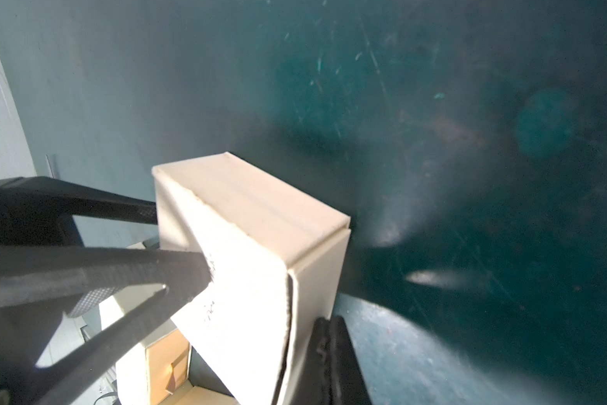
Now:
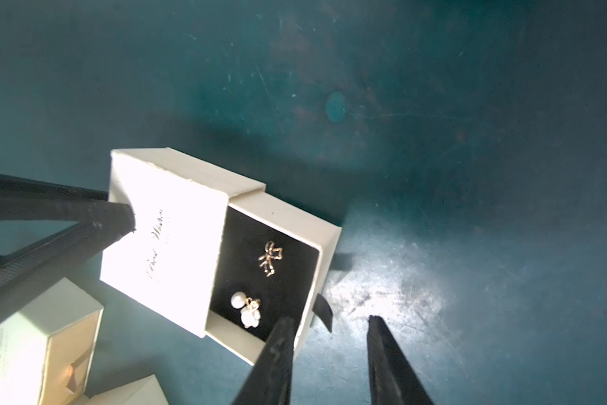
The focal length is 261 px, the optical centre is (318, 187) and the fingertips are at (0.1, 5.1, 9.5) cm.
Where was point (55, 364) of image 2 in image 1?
[155, 367]
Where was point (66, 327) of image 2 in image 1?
[159, 340]
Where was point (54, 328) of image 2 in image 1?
[149, 342]
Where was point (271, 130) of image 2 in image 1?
[388, 158]
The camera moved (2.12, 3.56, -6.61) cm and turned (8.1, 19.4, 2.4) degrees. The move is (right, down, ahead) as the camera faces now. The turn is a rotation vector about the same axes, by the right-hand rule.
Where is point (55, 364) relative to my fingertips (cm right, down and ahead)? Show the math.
Match in image 1: (155, 367)
Lens distortion: small
Corrected for the turn = (155, 367) rotated by (-8.1, -19.4, -2.4) degrees = (-41, 532)
Shift in y = 532 - 364 = 168 px
Pixels from centre = 532 - 187 = 345 px
Depth = (focal length * move down - pixels from centre * move ahead) / shift = (261 * 3.56 - 345 * (-6.61)) / 168 = (929.16 - (-2280.45)) / 168 = 3209.61 / 168 = 19.1 cm
Right of the camera ≈ -19.3 cm
Down from the camera ≈ 12.1 cm
From the fingertips = (right, down, depth) - fingertips = (-19.3, 12.1, 19.1) - (0.1, 5.1, 9.5) = (-19.4, 7.0, 9.6) cm
Is that point where the fingertips would close? no
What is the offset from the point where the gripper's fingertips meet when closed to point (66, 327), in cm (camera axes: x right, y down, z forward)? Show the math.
Match in image 1: (159, 340)
Lens distortion: small
Corrected for the turn = (159, 340) rotated by (-8.1, -19.4, -2.4) degrees = (-27, 481)
Shift in y = 481 - 327 = 154 px
Pixels from centre = 481 - 187 = 294 px
Depth = (focal length * move down - pixels from centre * move ahead) / shift = (261 * 3.56 - 294 * (-6.61)) / 154 = (929.16 - (-1943.34)) / 154 = 2872.5 / 154 = 18.7 cm
Right of the camera ≈ -18.2 cm
Down from the camera ≈ 9.3 cm
From the fingertips = (right, down, depth) - fingertips = (-18.2, 9.3, 18.7) - (0.1, 5.1, 9.5) = (-18.3, 4.2, 9.2) cm
Is that point where the fingertips would close? no
